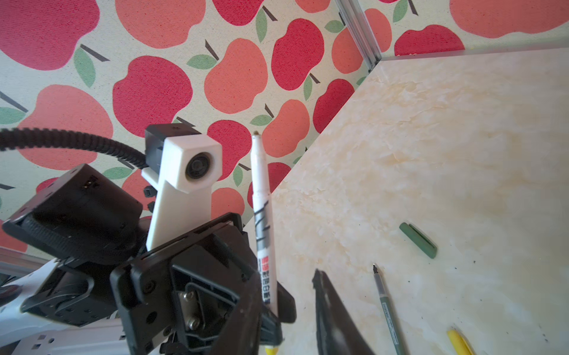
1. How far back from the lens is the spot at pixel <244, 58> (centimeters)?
52.3
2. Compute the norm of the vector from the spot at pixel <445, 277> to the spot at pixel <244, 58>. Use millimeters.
580
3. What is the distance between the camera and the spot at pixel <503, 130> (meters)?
0.302
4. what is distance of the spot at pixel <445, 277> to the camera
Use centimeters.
26.0
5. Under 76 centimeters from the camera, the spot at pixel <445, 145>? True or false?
true
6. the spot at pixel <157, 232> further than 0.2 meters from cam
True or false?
false
